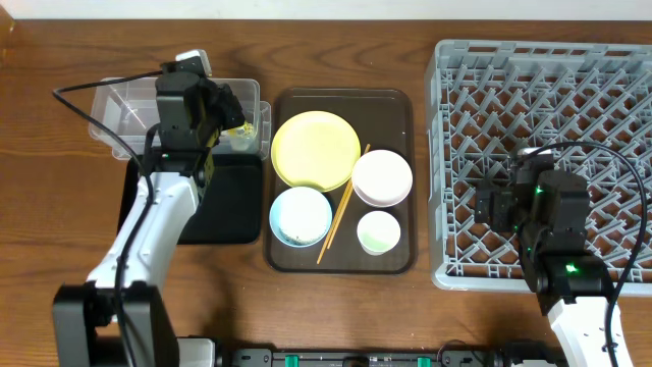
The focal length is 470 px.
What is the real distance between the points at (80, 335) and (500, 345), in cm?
57.8
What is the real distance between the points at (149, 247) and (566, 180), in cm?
49.7
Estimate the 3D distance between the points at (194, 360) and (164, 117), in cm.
32.4
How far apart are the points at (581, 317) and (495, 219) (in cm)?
22.4
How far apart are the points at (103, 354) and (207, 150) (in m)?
0.29
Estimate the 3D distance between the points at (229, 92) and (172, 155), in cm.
15.4
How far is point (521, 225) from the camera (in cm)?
65.8
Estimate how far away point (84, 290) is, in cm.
43.2
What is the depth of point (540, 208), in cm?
58.7
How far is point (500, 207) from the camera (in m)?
0.70
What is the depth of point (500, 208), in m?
0.70
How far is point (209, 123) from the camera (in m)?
0.69
